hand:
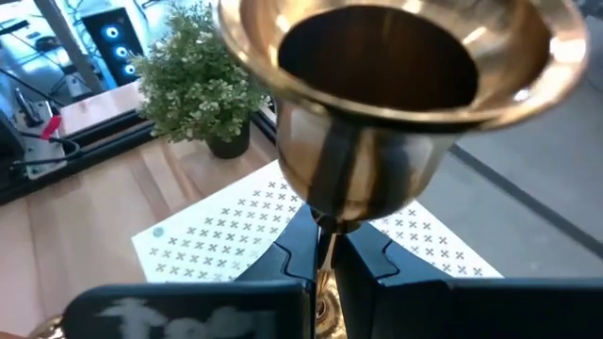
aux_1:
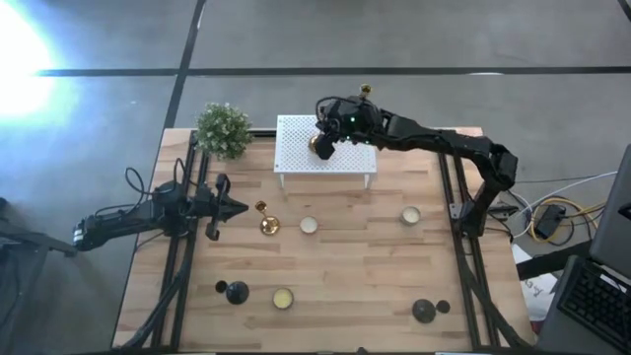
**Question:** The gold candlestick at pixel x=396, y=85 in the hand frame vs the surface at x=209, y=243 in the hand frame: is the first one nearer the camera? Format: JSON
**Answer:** {"result": true}

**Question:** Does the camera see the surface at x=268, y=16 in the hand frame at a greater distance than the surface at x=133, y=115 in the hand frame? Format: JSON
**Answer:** {"result": false}

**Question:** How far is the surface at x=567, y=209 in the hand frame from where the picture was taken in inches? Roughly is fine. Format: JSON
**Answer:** {"result_in": 54}

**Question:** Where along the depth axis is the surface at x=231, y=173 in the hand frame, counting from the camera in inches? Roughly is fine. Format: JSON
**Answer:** {"result_in": 18}

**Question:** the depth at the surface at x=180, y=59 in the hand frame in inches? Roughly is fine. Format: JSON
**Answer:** {"result_in": 13}

